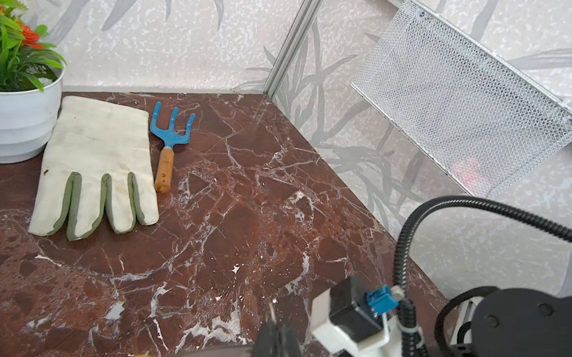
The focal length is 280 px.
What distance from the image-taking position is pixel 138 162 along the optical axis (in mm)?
433

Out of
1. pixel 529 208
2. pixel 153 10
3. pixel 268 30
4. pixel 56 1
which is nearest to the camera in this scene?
pixel 56 1

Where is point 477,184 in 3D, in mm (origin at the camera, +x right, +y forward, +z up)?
(348, 522, -11)

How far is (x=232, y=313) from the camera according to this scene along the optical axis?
365mm

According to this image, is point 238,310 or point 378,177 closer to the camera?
point 238,310

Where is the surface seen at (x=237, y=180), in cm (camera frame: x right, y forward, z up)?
(-9.4, 53.6, -0.4)

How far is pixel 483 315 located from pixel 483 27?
584mm

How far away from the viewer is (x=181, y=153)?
0.508 m

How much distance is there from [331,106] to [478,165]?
37.9 centimetres

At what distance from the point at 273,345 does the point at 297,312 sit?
36.3 centimetres

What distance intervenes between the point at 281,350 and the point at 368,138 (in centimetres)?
71.2

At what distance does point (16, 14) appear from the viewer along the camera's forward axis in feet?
0.944

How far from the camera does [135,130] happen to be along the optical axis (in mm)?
479

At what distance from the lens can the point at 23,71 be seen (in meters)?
0.294

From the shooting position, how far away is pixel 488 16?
1.809 feet

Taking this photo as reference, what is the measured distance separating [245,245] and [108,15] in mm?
442

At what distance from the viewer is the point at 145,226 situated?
0.382m

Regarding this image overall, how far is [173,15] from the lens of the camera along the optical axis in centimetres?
55.0

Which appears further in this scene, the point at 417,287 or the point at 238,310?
the point at 417,287

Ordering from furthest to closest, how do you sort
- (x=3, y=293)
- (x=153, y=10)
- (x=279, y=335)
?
(x=153, y=10), (x=3, y=293), (x=279, y=335)

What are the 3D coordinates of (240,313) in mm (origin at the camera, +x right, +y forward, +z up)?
(-62, 370, -169)

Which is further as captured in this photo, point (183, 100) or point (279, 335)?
point (183, 100)

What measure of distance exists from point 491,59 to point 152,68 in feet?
2.192
